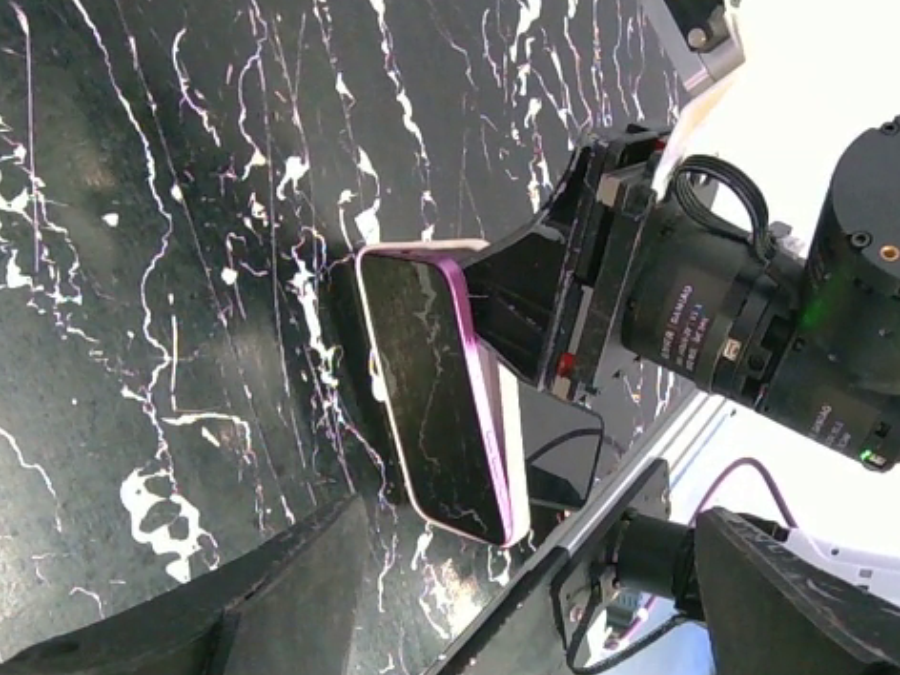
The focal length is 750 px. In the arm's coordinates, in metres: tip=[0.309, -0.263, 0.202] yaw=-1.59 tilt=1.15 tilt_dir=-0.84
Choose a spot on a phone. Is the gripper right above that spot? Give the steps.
Phone: pixel (450, 399)
Where the gripper would land: (55, 413)
Offset right in the picture ≈ 0.141 m
Offset up in the picture ≈ -0.008 m
Picture right, in the arm's axes = (cos(yaw), sin(yaw)) = (cos(-1.59), sin(-1.59)) = (-0.019, -1.000)
Picture up, in the arm's axes = (-sin(yaw), cos(yaw)) = (1.000, -0.019)
Move = offset right × picture right + offset up × picture up = 0.141 × (-0.019, -1.000) + (-0.008) × (1.000, -0.019) = (-0.011, -0.141) m
Target = tip + move = (0.309, -0.263) + (-0.011, -0.141) = (0.298, -0.404) m
Length of the move = √((-0.011)² + (-0.141)²) = 0.141 m
Lined up (within 0.02 m)? 0.141 ≥ 0.02, so no
